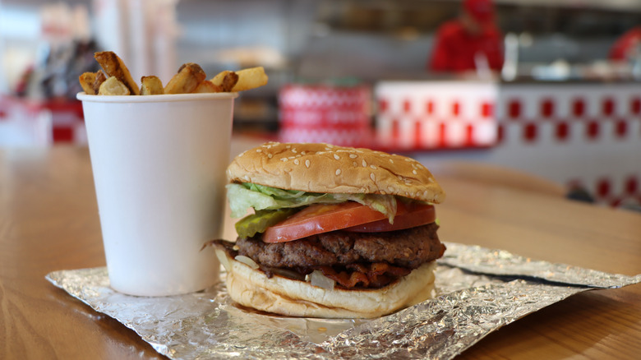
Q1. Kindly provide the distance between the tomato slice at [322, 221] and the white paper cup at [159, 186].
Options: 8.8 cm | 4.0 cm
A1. 8.8 cm

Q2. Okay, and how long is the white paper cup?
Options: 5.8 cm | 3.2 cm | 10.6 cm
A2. 10.6 cm

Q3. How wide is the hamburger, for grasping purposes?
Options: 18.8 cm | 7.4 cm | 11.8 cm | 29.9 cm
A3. 11.8 cm

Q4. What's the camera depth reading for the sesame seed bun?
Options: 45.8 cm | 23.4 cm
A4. 45.8 cm

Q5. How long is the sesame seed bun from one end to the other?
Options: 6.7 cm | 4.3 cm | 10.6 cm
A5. 10.6 cm

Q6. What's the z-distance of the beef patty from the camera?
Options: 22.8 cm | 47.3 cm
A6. 47.3 cm

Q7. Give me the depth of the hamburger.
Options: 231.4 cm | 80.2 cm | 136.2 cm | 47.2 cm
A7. 47.2 cm

